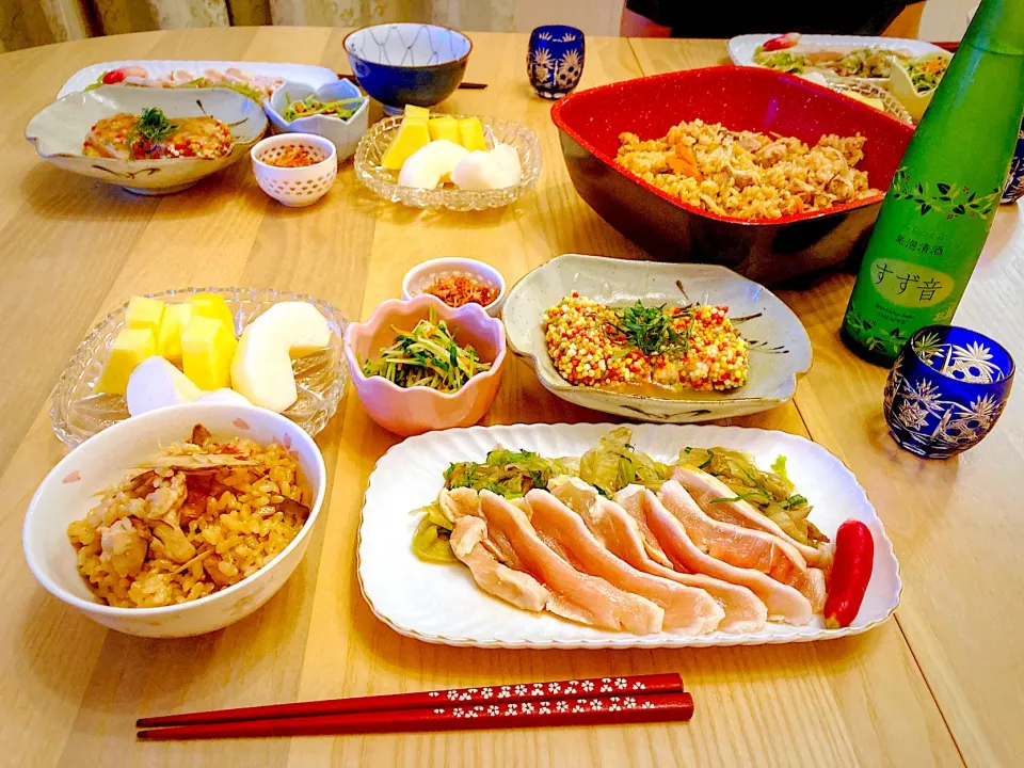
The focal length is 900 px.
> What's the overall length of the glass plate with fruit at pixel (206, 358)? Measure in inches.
approximately 5.9 inches
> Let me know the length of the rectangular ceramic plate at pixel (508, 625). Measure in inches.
approximately 9.5 inches
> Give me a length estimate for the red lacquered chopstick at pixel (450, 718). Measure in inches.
approximately 8.8 inches
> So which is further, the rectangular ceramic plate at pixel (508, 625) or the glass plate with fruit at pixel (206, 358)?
the glass plate with fruit
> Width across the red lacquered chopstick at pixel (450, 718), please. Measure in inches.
approximately 0.3 inches
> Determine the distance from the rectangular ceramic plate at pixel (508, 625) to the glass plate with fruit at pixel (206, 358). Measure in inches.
approximately 8.4 inches
